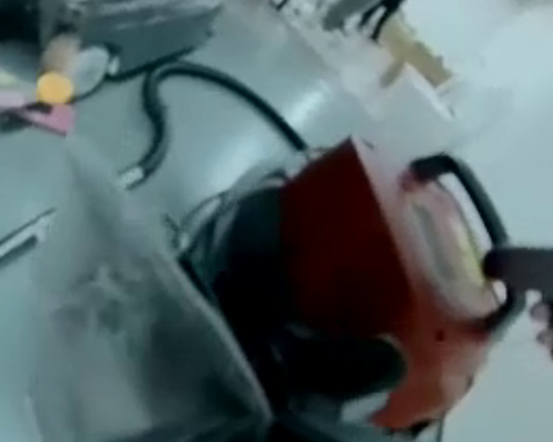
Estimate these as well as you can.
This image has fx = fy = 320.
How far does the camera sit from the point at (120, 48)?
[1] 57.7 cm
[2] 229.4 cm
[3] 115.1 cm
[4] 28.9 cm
[1]
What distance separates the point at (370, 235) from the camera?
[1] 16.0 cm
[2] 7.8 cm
[1]
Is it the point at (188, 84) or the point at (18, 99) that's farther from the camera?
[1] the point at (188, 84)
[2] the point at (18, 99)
[1]
